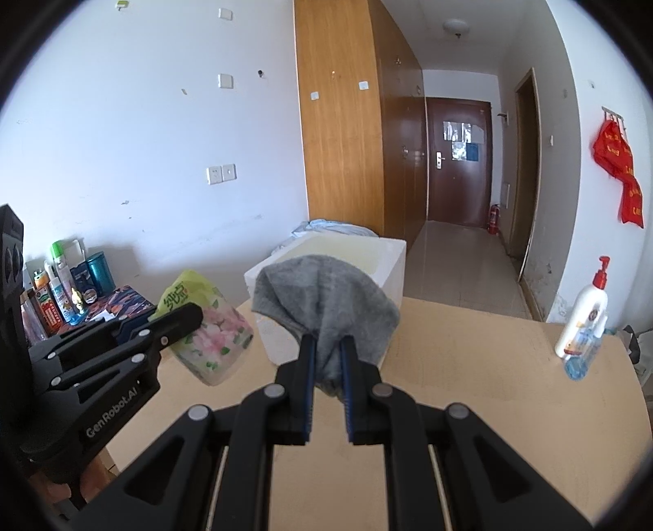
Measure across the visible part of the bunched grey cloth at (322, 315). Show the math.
Actual size ~ 4.8 cm
Edges: (295, 340), (368, 275)
Size in the image = sqrt((368 - 295)**2 + (340 - 275)**2) = 98 px
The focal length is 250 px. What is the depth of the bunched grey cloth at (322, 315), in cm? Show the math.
Distance from the camera = focal length * actual size / size in the image = 250 * 4.8 / 98 = 12.2 cm
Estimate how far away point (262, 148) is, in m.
1.292
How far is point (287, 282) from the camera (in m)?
0.125
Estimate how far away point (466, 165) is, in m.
3.057
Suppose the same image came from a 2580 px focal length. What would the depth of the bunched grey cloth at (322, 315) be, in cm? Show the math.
Distance from the camera = focal length * actual size / size in the image = 2580 * 4.8 / 98 = 126.4 cm
